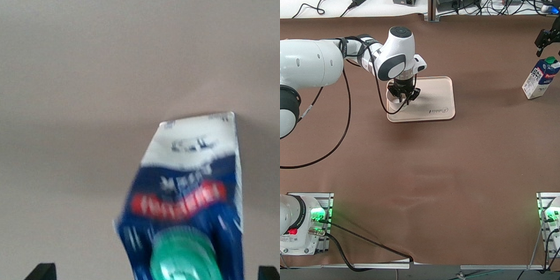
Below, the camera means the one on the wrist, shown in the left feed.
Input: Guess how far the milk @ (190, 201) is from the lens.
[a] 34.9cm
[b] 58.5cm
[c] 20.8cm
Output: [c]
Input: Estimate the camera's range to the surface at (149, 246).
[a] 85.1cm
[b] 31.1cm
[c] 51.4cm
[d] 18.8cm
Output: [d]
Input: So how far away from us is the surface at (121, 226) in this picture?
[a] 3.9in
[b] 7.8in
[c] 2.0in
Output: [b]
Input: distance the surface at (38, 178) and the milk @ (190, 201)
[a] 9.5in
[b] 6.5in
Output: [a]
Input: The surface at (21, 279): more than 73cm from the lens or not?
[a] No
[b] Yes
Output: [a]
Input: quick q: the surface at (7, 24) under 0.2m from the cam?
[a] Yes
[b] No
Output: [b]
